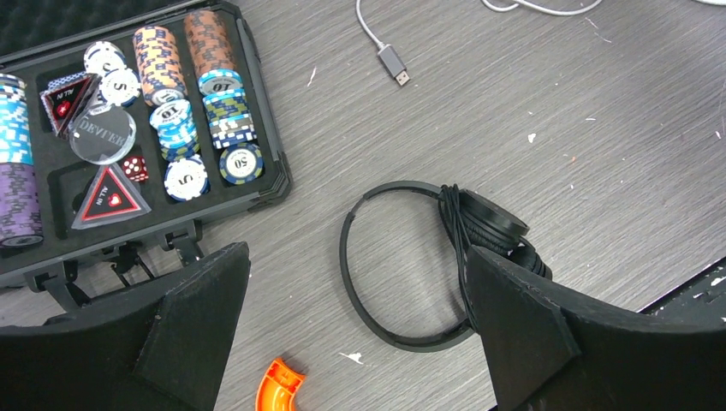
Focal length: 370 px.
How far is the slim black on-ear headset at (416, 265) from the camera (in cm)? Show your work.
Actual size ≈ 15.7 cm
Edges: (354, 309), (498, 207)
Size in pixels = √((498 - 354)² + (309 - 207)²) = 176 px
Depth = focal length × actual size / size in pixels = 370 × 15.7 / 176 = 33.0 cm
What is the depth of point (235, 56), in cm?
35.6
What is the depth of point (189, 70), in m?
0.353
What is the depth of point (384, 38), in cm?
41.0
